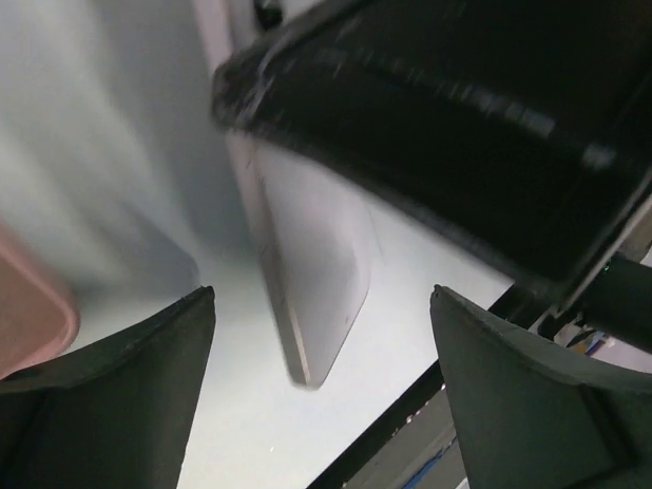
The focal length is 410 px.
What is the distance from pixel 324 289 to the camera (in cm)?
13.5

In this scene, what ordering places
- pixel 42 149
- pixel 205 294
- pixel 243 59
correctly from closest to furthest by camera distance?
pixel 243 59, pixel 42 149, pixel 205 294

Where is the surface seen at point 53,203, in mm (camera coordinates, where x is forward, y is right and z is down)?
(118, -80, -12)

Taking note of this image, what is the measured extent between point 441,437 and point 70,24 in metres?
0.293

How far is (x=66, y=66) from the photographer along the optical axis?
0.109 m

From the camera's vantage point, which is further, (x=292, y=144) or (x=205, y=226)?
(x=205, y=226)

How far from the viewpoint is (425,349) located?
0.252m

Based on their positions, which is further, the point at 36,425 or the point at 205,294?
the point at 205,294

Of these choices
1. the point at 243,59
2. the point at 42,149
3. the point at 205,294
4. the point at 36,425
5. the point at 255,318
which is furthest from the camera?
the point at 255,318

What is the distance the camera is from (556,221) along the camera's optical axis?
0.198 feet

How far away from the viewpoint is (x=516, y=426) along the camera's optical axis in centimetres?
8.1

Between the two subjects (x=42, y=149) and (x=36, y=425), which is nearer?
(x=36, y=425)

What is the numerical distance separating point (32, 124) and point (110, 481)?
92mm

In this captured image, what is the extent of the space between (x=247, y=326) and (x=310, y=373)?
57 millimetres

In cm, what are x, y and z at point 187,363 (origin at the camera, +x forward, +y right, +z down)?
(11.5, -3.9, 3.3)

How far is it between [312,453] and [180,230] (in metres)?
0.151

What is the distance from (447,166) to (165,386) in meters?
0.083

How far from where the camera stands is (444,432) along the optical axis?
27.7 cm

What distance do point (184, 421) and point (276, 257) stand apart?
53mm

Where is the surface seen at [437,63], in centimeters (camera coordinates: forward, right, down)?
(6.4, 1.8, -2.9)

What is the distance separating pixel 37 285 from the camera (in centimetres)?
12.1

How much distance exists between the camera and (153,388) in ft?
0.306

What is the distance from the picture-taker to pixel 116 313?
0.455 feet
